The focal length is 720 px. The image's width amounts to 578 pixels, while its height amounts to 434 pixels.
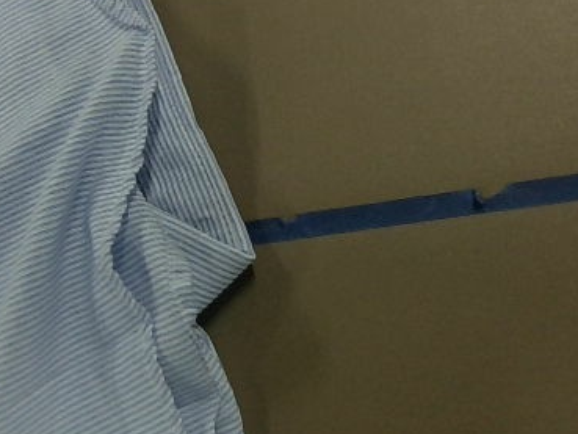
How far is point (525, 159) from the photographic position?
10.66 inches

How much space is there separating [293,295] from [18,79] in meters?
0.15

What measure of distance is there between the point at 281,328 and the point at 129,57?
12.4 centimetres

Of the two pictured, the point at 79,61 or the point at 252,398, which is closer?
the point at 252,398

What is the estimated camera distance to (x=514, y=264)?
264 millimetres

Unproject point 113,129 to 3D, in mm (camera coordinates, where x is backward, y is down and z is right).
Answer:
(-283, -35, -69)

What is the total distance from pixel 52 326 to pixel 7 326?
20 millimetres

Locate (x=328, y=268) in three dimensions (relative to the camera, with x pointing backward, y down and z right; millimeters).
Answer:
(-277, 20, 15)

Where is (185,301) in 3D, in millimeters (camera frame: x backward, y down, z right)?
(-272, 32, -39)

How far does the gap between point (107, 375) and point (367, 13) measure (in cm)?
17.6

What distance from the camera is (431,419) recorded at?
259 mm

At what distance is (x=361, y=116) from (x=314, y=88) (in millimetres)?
23

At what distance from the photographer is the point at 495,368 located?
0.849 feet

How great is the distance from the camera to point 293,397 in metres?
0.27

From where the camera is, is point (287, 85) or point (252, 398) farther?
point (287, 85)

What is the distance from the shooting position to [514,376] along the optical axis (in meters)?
0.26

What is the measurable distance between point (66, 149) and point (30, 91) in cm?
3.6

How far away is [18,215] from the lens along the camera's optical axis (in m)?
0.29

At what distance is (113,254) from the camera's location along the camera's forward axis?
0.28 m

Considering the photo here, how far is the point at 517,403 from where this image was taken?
255mm
